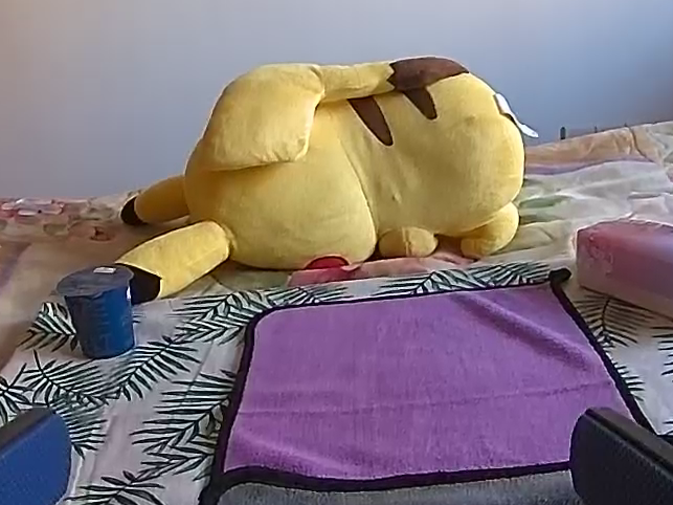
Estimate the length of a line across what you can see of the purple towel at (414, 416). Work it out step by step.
True span ≈ 28.0 cm
Opposite edges: (220, 433), (628, 399)
Apparent span = √((628 - 220)² + (433 - 399)²) = 409 px
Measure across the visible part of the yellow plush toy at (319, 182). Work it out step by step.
True span ≈ 21.1 cm
Opposite edges: (305, 65), (329, 256)
Apparent span = √((329 - 305)² + (256 - 65)²) = 193 px
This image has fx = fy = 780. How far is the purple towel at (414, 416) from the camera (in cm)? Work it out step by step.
Depth = focal length · true span / apparent span = 780 · 28.0 / 409 = 53.4 cm
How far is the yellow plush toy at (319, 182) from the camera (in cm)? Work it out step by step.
Depth = focal length · true span / apparent span = 780 · 21.1 / 193 = 85.3 cm
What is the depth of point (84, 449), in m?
0.514
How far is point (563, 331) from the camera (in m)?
0.603
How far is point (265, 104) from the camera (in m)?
0.807
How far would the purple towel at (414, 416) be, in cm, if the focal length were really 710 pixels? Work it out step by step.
Depth = focal length · true span / apparent span = 710 · 28.0 / 409 = 48.6 cm
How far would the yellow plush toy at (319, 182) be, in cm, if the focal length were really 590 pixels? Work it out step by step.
Depth = focal length · true span / apparent span = 590 · 21.1 / 193 = 64.5 cm
